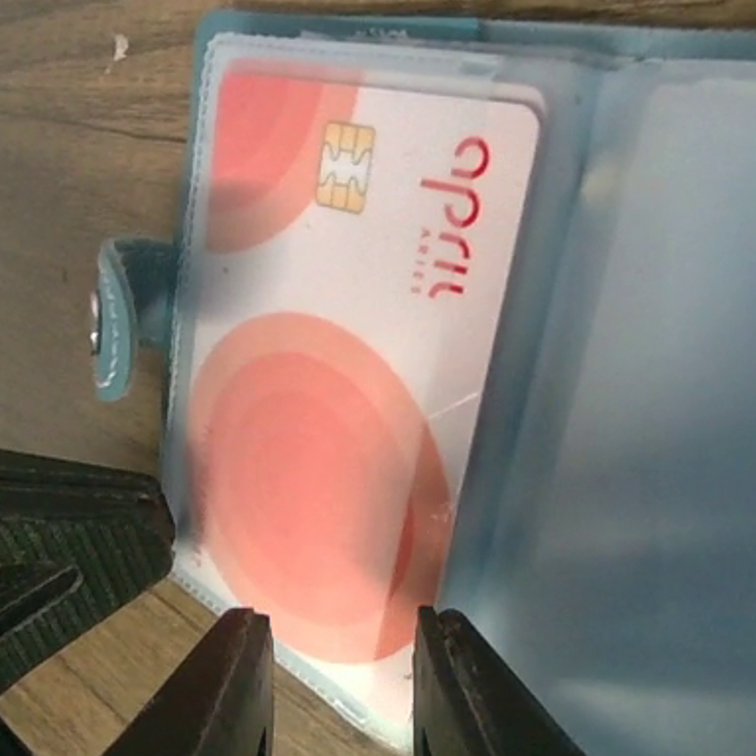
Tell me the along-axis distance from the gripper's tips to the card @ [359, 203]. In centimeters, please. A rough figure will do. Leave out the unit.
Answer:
3
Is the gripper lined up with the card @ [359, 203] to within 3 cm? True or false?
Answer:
False.
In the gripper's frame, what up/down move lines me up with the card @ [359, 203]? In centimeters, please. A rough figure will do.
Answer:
up 5
